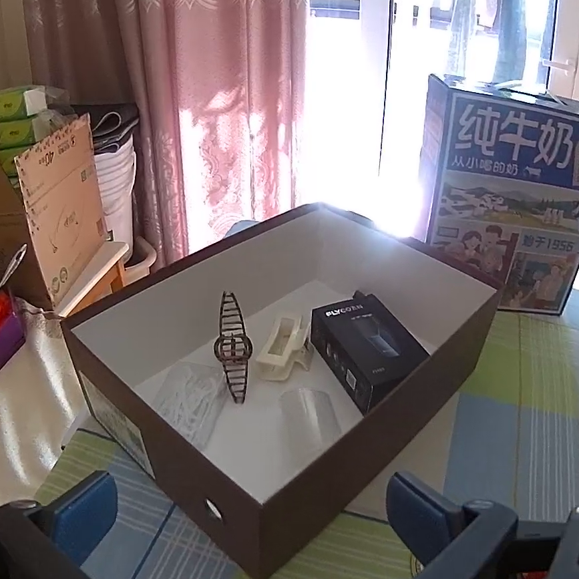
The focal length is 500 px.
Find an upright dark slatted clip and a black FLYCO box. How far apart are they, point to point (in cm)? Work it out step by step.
Upright dark slatted clip: at (233, 353), depth ≈ 53.7 cm
Black FLYCO box: at (366, 350), depth ≈ 49.2 cm
Gap in the image plane ≈ 13.5 cm
Depth gap = 53.7 − 49.2 = 4.5 cm
Total distance = √(gap in the image plane² + depth gap²) = √(13.5² + 4.5²) = 14.2 cm
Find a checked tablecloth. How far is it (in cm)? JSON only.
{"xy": [563, 413], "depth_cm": 48.3}
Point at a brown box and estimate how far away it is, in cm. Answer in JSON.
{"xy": [363, 460], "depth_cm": 38.0}
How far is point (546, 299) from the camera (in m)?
0.598
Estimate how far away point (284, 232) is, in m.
0.573
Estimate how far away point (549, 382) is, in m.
0.521
